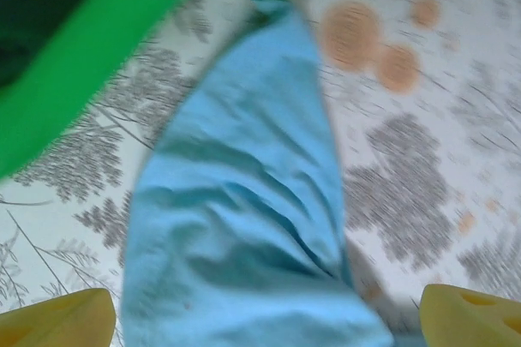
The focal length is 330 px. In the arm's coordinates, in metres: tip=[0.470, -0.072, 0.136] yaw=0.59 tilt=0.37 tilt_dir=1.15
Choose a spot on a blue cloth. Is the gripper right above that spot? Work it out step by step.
Blue cloth: pixel (241, 296)
Where the gripper would land: (204, 192)
Error right in the picture ≈ 0.015 m
Error up in the picture ≈ -0.063 m
Picture right, in the arm's axes = (cos(yaw), sin(yaw)) = (cos(0.59), sin(0.59)) = (0.831, 0.556)
Picture up, in the arm's axes = (-sin(yaw), cos(yaw)) = (-0.556, 0.831)
Move = error right × picture right + error up × picture up = 0.015 × (0.831, 0.556) + (-0.063) × (-0.556, 0.831) = (0.047, -0.044) m
New position = tip + move = (0.470, -0.072) + (0.047, -0.044) = (0.517, -0.116) m
Length of the move = √(0.047² + (-0.044)²) = 0.064 m
Lined up (within 0.02 m)? 0.064 ≥ 0.02, so no
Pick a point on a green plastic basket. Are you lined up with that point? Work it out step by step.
Green plastic basket: pixel (26, 114)
Where the gripper would land: (204, 192)
Error right in the picture ≈ -0.056 m
Error up in the picture ≈ 0.052 m
Picture right, in the arm's axes = (cos(yaw), sin(yaw)) = (cos(0.59), sin(0.59)) = (0.831, 0.556)
Picture up, in the arm's axes = (-sin(yaw), cos(yaw)) = (-0.556, 0.831)
Move = error right × picture right + error up × picture up = -0.056 × (0.831, 0.556) + 0.052 × (-0.556, 0.831) = (-0.075, 0.012) m
New position = tip + move = (0.470, -0.072) + (-0.075, 0.012) = (0.395, -0.060) m
Length of the move = √((-0.075)² + 0.012²) = 0.076 m
Lined up (within 0.02 m)? 0.076 ≥ 0.02, so no
